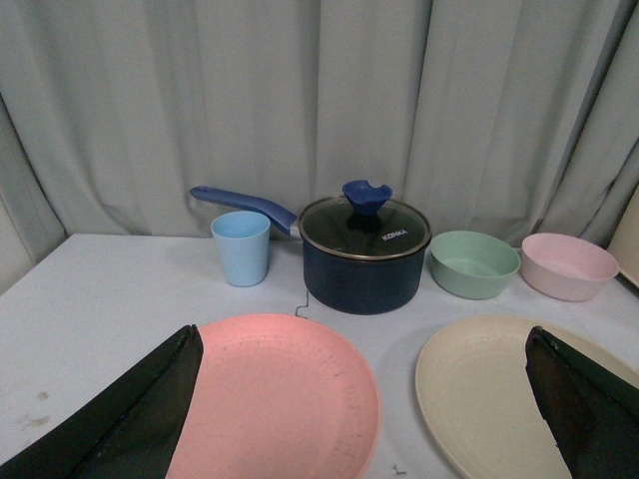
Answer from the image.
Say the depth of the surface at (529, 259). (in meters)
It's roughly 0.547 m from the lens.
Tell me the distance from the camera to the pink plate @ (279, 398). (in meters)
Roughly 0.384 m from the viewpoint.
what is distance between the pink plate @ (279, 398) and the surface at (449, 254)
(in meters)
About 0.347 m.
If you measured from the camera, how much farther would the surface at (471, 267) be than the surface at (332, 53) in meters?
By about 0.121 m.
